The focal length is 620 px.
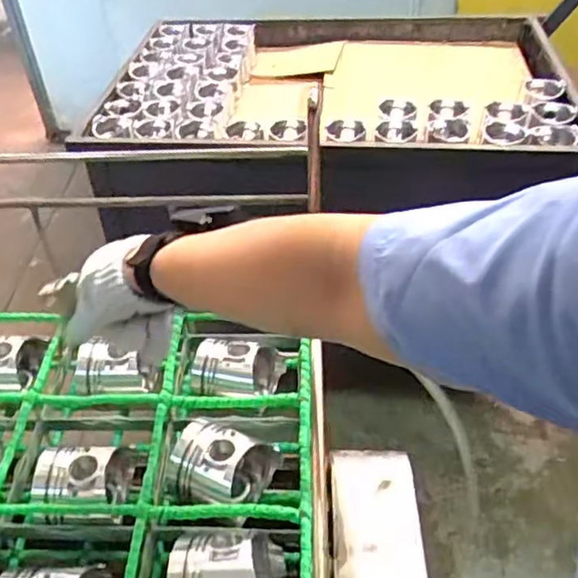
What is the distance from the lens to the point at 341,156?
1.236 m

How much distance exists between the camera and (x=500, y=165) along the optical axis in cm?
123.6

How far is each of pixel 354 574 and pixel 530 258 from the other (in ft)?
1.403

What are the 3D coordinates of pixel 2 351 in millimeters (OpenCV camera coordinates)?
(-360, 79, 766)

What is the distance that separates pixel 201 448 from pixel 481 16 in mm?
1560

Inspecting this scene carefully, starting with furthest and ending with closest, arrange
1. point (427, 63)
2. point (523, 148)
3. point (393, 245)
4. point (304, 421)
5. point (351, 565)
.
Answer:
point (427, 63) > point (523, 148) > point (304, 421) > point (351, 565) > point (393, 245)

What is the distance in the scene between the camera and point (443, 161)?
1230 millimetres

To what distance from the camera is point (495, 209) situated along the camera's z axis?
0.314m

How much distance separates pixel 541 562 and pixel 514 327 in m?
1.234

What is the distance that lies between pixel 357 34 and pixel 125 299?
1515 mm

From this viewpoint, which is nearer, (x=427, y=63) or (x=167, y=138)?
(x=167, y=138)

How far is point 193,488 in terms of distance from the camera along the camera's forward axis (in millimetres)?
650

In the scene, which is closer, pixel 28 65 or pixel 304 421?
pixel 304 421

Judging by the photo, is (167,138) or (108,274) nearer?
(108,274)

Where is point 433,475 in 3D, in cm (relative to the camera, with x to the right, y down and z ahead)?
(32.3, 41.7, 143.9)

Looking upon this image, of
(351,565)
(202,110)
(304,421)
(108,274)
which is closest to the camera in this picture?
(108,274)

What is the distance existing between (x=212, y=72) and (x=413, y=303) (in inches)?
55.11

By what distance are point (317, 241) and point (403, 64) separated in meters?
1.410

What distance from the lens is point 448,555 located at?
135.8cm

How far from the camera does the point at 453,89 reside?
1.738 meters

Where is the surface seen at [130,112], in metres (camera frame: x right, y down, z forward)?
(-0.375, -0.416, 1.423)

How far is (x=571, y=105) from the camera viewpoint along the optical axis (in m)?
1.316

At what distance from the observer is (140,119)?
1.380 m
